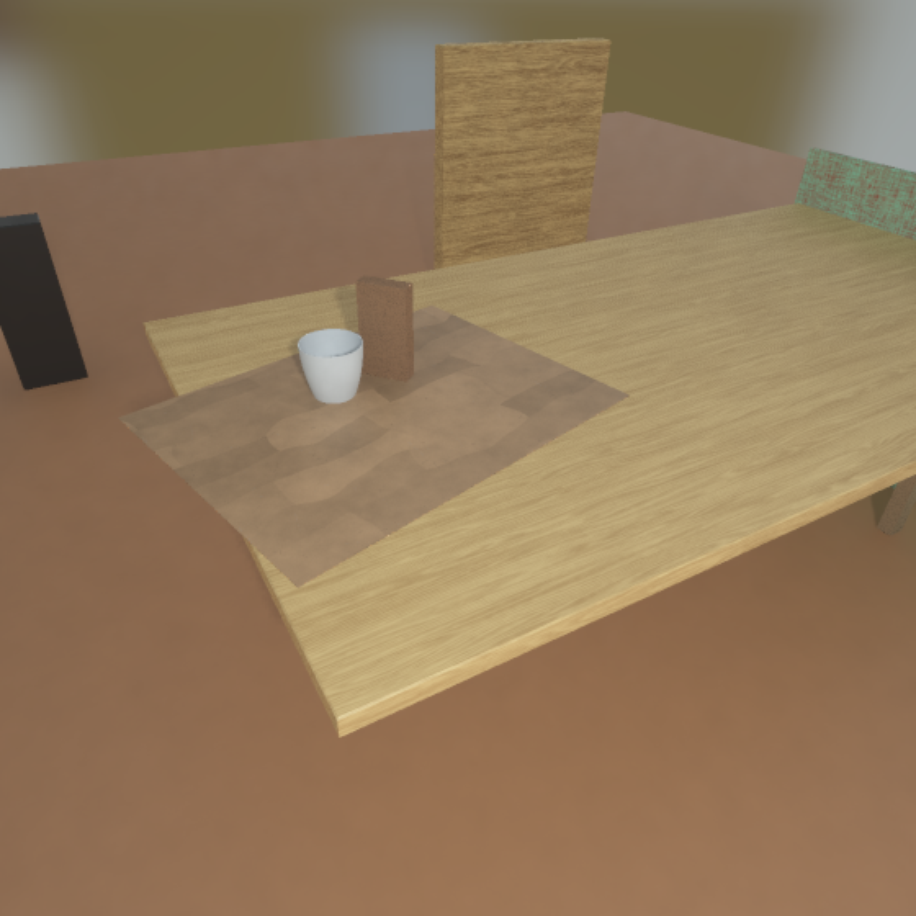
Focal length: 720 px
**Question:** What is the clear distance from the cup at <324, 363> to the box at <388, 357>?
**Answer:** 2.4 centimetres

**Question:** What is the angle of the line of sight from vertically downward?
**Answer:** 55 deg

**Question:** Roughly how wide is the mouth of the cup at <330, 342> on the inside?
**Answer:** 8.9 centimetres

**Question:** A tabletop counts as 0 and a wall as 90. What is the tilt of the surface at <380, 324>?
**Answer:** 90 deg

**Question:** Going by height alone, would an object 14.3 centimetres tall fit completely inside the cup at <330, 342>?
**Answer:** No

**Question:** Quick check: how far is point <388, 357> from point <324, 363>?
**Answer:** 12.7 centimetres

